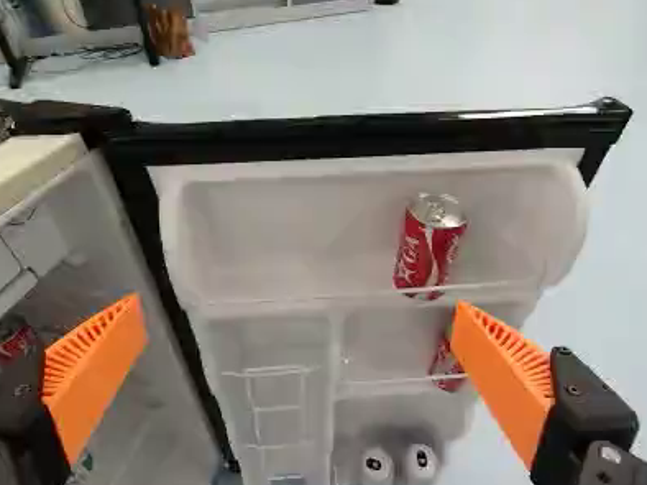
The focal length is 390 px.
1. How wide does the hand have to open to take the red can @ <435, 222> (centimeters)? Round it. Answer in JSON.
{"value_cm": 5}
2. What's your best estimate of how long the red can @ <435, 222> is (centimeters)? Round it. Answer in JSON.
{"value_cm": 9}
